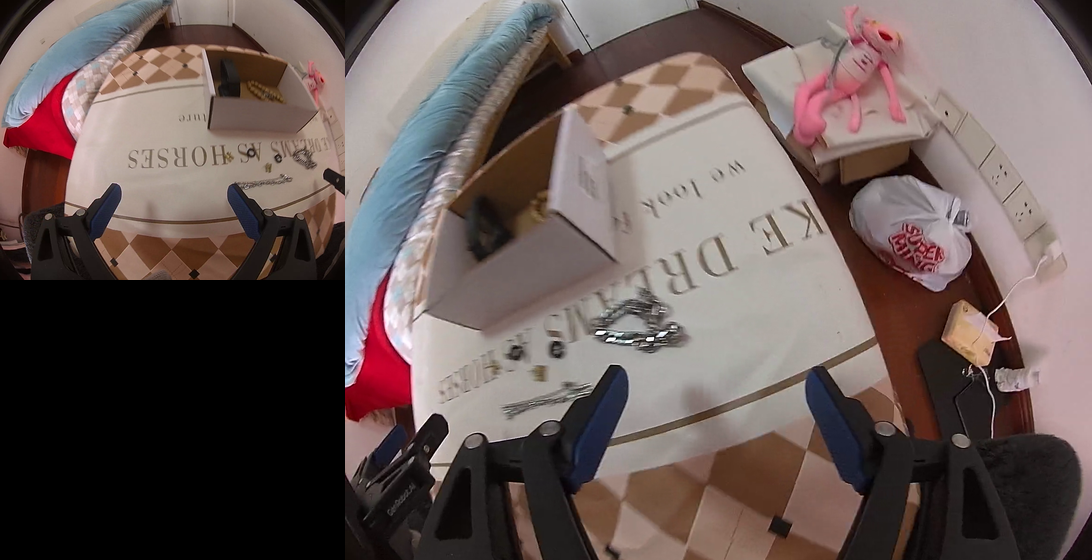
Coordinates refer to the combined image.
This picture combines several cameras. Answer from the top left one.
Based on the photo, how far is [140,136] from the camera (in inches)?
8.10

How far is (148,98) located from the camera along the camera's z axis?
236 millimetres

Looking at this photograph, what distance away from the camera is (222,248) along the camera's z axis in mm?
124

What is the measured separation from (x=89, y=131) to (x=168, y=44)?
1.456 meters

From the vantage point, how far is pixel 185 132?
19.6 centimetres

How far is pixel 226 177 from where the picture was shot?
0.162 m

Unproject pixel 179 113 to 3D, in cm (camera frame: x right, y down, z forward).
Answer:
(0.9, -5.5, 21.2)

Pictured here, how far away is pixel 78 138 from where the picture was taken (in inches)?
9.02

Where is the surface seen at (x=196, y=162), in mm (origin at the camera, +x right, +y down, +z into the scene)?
(31, 22, 176)

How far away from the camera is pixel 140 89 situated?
0.251m

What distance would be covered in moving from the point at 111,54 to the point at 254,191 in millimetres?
569

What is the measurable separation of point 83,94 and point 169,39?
1.552 meters

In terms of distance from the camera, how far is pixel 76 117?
274 mm

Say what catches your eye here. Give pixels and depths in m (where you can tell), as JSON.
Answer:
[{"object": "chunky silver bracelet", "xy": [305, 159]}, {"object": "black watch", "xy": [229, 81], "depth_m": 0.168}, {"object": "open cardboard box", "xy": [254, 118], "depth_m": 0.151}, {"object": "thin silver chain", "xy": [264, 183]}, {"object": "wooden bead bracelet", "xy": [265, 93]}, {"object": "blue quilt", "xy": [81, 49]}]

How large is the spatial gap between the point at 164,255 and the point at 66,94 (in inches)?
16.82

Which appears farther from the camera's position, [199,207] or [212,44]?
[212,44]

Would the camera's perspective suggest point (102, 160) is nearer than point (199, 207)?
No

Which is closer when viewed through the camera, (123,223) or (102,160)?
(123,223)
